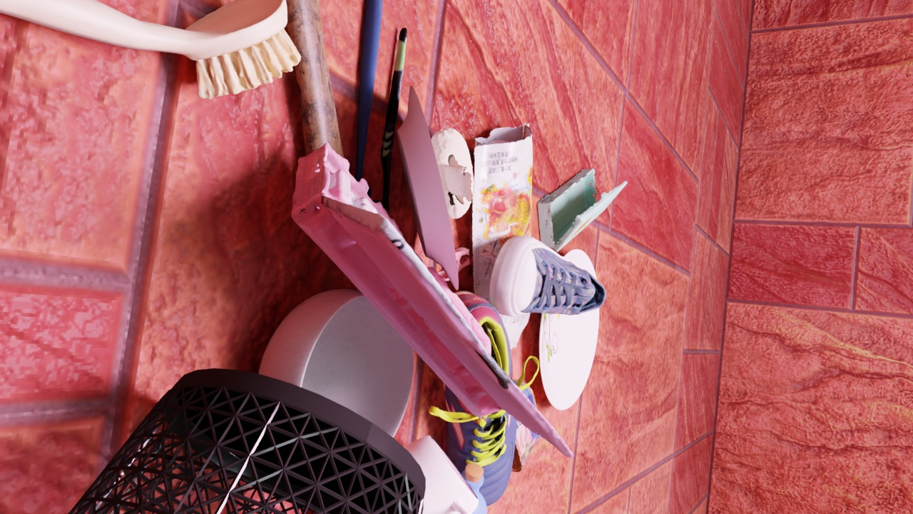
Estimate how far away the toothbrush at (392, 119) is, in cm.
57.2
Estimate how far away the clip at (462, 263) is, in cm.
67.6
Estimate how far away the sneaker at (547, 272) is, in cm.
73.7
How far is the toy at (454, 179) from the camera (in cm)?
62.7
